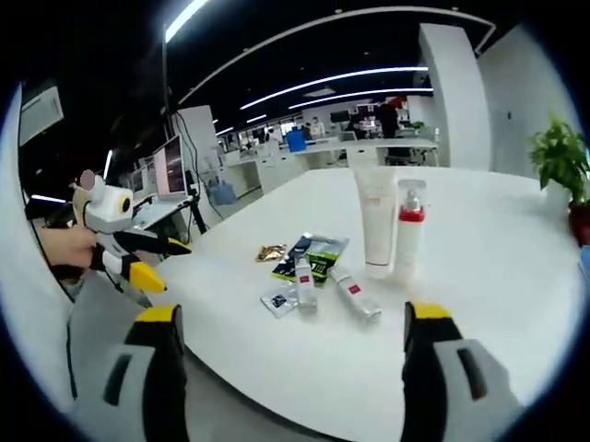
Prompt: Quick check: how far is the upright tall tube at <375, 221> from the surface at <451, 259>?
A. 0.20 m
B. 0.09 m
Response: A

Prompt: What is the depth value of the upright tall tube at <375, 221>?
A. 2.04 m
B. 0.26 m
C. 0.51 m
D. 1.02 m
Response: B

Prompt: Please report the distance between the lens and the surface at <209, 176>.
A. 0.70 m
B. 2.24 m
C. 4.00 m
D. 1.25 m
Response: C

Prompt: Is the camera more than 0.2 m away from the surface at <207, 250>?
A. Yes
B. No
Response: A

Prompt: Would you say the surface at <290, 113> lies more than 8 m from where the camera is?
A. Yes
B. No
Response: B

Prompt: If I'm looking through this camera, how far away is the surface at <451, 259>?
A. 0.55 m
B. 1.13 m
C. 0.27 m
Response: C

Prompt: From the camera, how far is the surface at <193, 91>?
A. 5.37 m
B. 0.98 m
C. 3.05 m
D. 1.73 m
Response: C

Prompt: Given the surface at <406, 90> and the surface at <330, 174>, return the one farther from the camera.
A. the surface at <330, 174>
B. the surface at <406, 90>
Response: B

